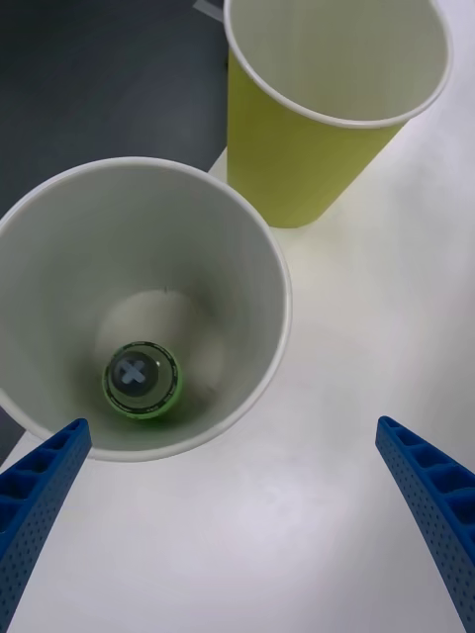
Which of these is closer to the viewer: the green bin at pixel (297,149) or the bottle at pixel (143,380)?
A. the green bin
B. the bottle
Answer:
B
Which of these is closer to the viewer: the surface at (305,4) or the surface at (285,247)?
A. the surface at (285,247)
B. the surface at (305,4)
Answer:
B
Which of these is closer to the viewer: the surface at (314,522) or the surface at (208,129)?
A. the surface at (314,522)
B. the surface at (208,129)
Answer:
A
